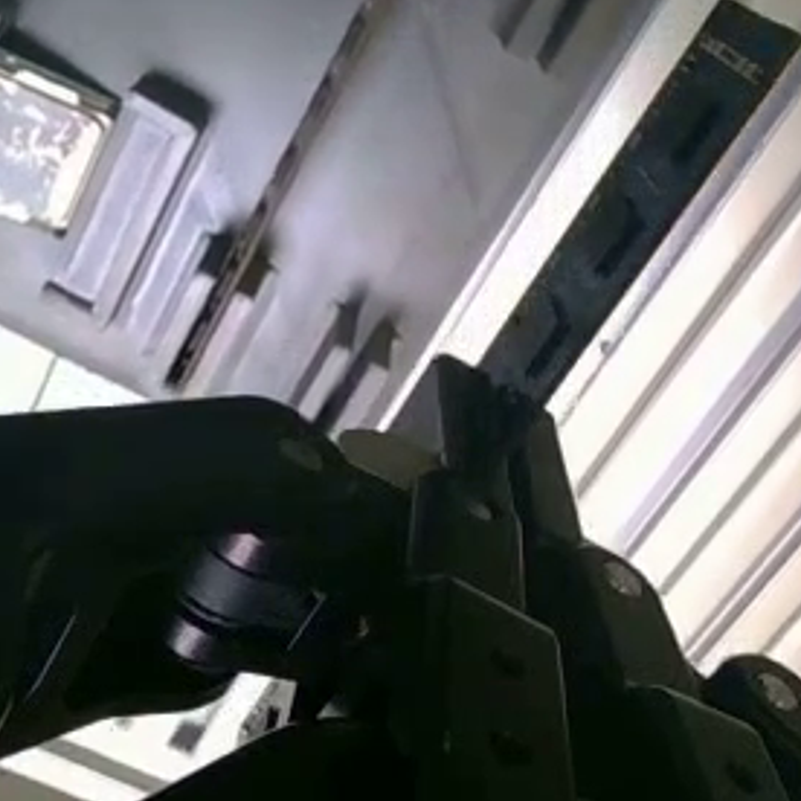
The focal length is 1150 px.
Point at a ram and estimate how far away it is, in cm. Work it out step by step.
Location: (668, 161)
Endpoints: (514, 390), (762, 18)
Apparent span = sqrt((762 - 514)^2 + (390 - 18)^2) = 447 px
Real span ≈ 5.3 cm
Distance from the camera = focal length * real span / apparent span = 1150 * 5.3 / 447 = 13.6 cm
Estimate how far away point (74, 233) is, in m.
0.271
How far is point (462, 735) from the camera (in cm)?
8.0
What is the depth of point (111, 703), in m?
0.097
